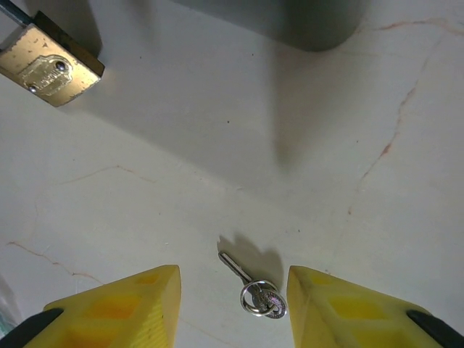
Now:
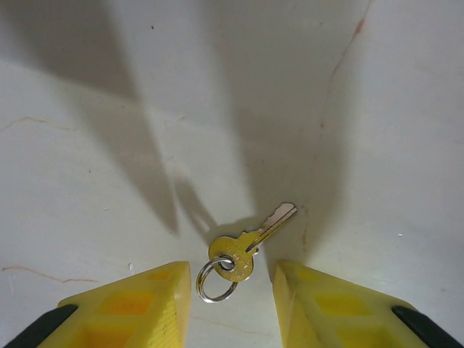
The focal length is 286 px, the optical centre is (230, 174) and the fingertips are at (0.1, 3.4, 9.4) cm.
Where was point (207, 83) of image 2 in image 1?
[264, 168]
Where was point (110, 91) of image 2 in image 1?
[187, 159]
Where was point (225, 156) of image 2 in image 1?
[270, 222]
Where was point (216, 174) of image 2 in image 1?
[260, 234]
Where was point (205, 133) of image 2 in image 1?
[257, 203]
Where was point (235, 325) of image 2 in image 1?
out of view
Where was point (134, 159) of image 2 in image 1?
[198, 211]
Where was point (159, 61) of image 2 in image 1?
[229, 146]
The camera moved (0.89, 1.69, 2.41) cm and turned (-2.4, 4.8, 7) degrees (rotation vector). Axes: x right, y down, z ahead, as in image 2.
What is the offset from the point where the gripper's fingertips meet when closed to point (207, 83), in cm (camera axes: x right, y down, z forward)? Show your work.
Match in image 1: (264, 168)
Lens distortion: small
Corrected for the turn = (264, 168) rotated by (2.4, -4.8, -7) degrees = (238, 153)
Disparity in y = 153 - 83 = 70 px
Pixels from centre = 153 - 174 = -21 px
Depth = (focal length · move down - pixels from centre · move ahead) / disparity = (286 · 1.69 - (-21) · 2.41) / 70 = (483.34 - (-50.61)) / 70 = 533.95 / 70 = 7.6 cm
Right of the camera = (x - centre x) · depth / focal length = (207 - 230) · 7.6 / 286 = -0.6 cm
Down from the camera = (y - centre y) · depth / focal length = (83 - 174) · 7.6 / 286 = -2.4 cm
From the fingertips = (right, down, depth) - fingertips = (-0.6, -2.4, 7.6) - (0.1, 3.4, 9.4) = (-0.7, -5.8, -1.8) cm
If I closed now, would that point be between the fingertips? no
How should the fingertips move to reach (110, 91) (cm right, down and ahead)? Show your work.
Match in image 1: (187, 159)
Lens distortion: small
Corrected for the turn = (187, 159) rotated by (2.4, -4.8, -7) degrees = (160, 154)
Disparity in y = 154 - 91 = 63 px
Pixels from centre = 154 - 174 = -20 px
Depth = (focal length · move down - pixels from centre · move ahead) / disparity = (286 · 1.69 - (-20) · 2.41) / 63 = (483.34 - (-48.2)) / 63 = 531.54 / 63 = 8.4 cm
Right of the camera = (x - centre x) · depth / focal length = (110 - 230) · 8.4 / 286 = -3.5 cm
Down from the camera = (y - centre y) · depth / focal length = (91 - 174) · 8.4 / 286 = -2.4 cm
From the fingertips = (right, down, depth) - fingertips = (-3.5, -2.4, 8.4) - (0.1, 3.4, 9.4) = (-3.6, -5.8, -1.0) cm
If I closed now, would that point be between the fingertips? no
